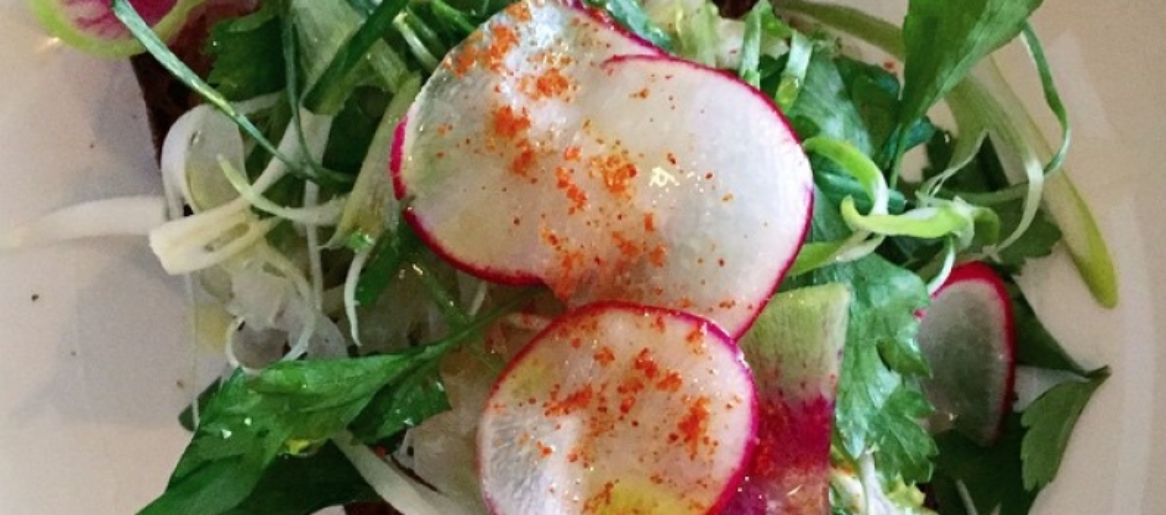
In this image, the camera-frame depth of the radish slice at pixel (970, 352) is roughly 26.9cm.
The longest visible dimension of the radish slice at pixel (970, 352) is 2.6cm.
